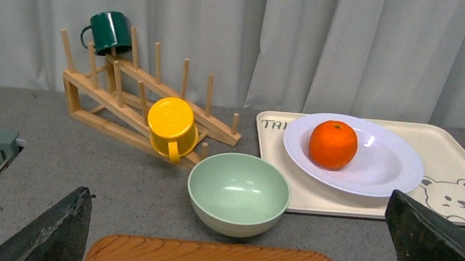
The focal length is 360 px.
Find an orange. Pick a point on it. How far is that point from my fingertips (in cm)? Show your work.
Where the fingertips would meet: pixel (238, 199), depth ≈ 10.2 cm
Orange: pixel (332, 145), depth ≈ 55.8 cm
Forward = object depth - fingertip depth = 55.8 - 10.2 = 45.6 cm
Right of the fingertips ≈ 19.4 cm
Down from the fingertips ≈ -0.2 cm
Distance = sqrt(forward^2 + right^2 + down^2) = sqrt(45.6^2 + 19.4^2 + (-0.2)^2) = 49.6 cm
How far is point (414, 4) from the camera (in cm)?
62.5
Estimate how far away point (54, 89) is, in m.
0.801
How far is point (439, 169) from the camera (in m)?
0.627
